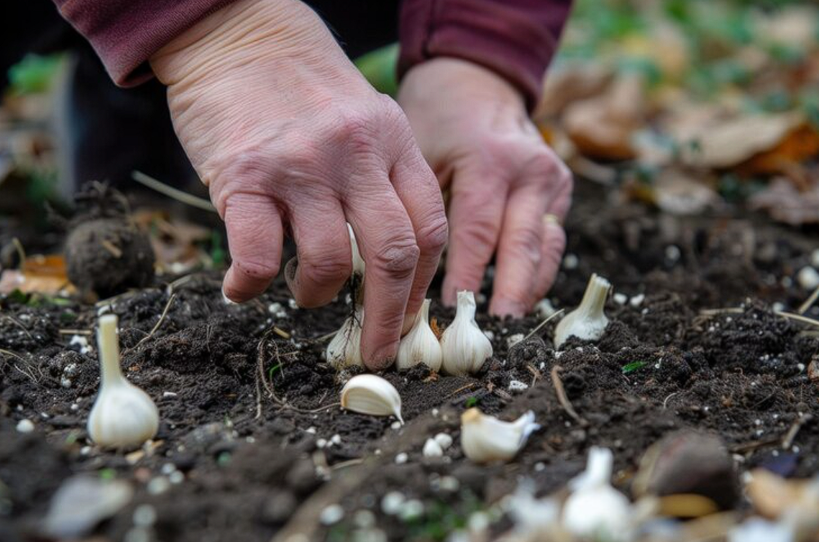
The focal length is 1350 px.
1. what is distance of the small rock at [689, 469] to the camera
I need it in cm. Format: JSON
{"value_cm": 45.3}
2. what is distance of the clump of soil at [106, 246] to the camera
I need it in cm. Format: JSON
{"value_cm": 64.2}
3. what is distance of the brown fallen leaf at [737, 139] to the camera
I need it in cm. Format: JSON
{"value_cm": 91.4}
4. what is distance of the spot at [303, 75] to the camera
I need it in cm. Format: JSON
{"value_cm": 55.5}
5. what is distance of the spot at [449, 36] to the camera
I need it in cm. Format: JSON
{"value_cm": 73.1}
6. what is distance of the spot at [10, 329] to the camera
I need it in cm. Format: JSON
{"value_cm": 58.9}
